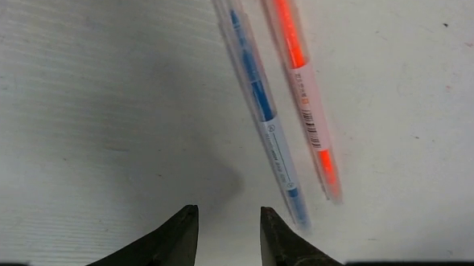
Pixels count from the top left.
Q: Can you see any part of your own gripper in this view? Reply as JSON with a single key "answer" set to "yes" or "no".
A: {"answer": "yes"}
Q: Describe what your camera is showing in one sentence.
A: Two slim pens, one blue and one orange-red, lie side by side on a plain grey surface, with dark gripper fingers at the bottom edge.
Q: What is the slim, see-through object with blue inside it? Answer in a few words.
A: A blue pen
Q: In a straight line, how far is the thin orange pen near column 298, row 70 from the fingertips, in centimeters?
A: About 7.1 centimeters from the thin orange pen near column 298, row 70.
